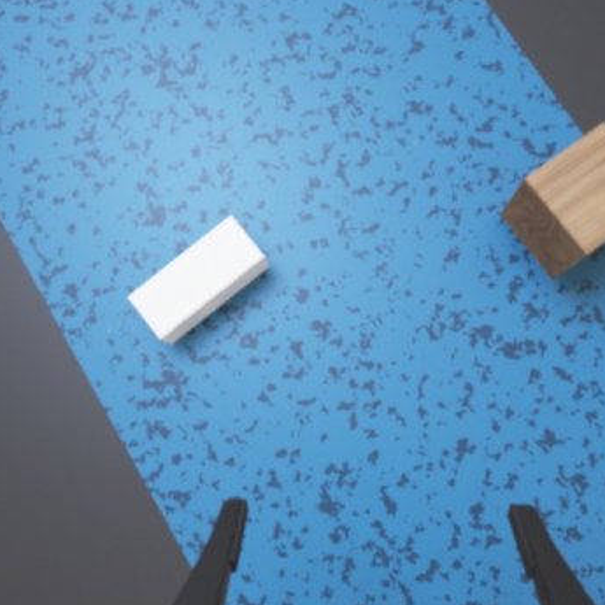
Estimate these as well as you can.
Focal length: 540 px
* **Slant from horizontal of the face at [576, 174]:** 0°
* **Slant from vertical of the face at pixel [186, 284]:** 90°
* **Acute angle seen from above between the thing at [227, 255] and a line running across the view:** 38°
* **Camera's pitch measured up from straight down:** 14°
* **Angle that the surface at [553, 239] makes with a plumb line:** 0°
